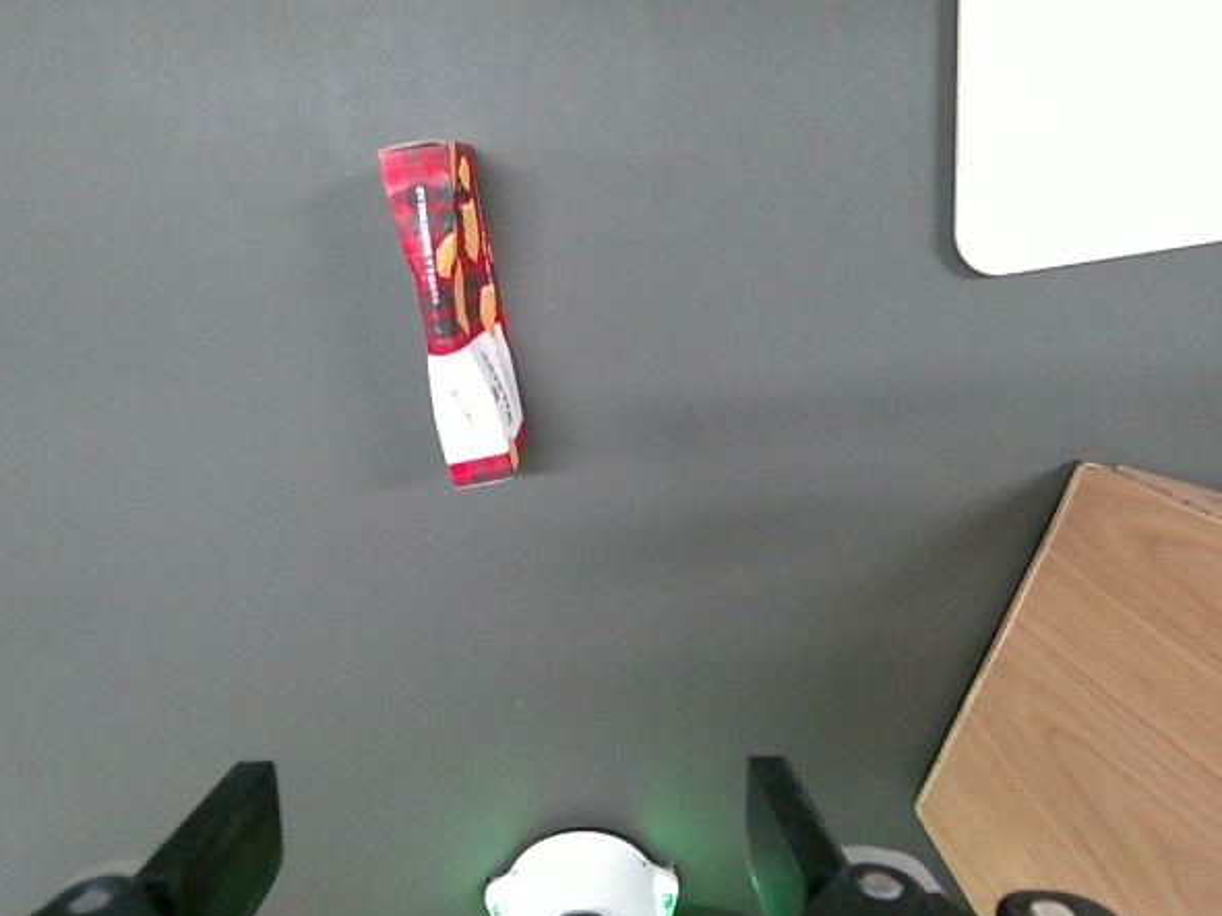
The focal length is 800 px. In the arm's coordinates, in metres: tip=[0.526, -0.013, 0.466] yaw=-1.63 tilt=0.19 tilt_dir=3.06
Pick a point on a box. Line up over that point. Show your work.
Box: pixel (429, 176)
Spot straight below the gripper: (546, 362)
Error right in the picture ≈ -0.066 m
Error up in the picture ≈ 0.127 m
Picture right, in the arm's axes = (cos(yaw), sin(yaw)) = (cos(-1.63), sin(-1.63)) = (-0.059, -0.998)
Picture up, in the arm's axes = (-sin(yaw), cos(yaw)) = (0.998, -0.059)
Move = error right · picture right + error up · picture up = -0.066 · (-0.059, -0.998) + 0.127 · (0.998, -0.059) = (0.131, 0.058) m
New position = tip + move = (0.526, -0.013) + (0.131, 0.058) = (0.657, 0.045) m
Distance to move = √(0.131² + 0.058²) = 0.143 m
Already lined up (within 0.02 m)? 0.143 ≥ 0.02, so no
